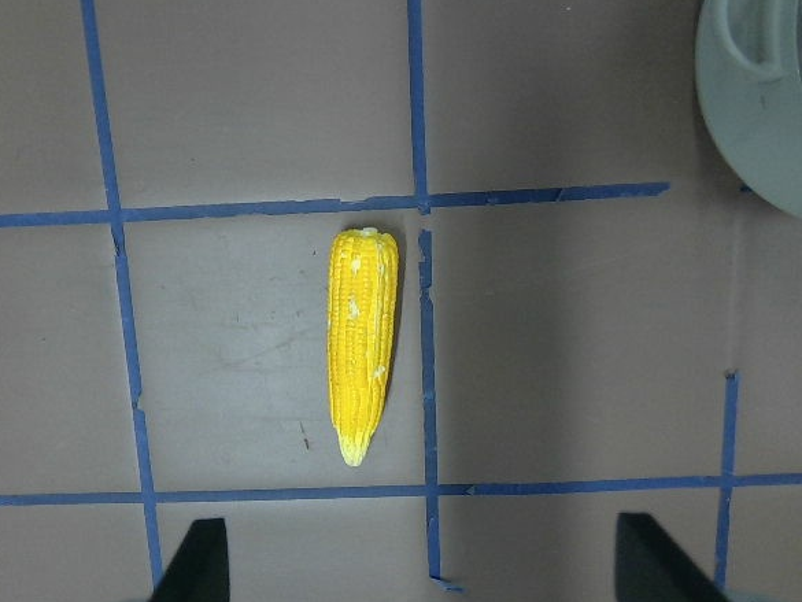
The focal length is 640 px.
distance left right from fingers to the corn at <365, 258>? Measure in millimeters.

Around 16 mm left.

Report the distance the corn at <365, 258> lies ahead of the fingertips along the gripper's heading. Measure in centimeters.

I'd say 29.0 cm.

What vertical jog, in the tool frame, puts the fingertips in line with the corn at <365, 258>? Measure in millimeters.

Shift 56 mm up.

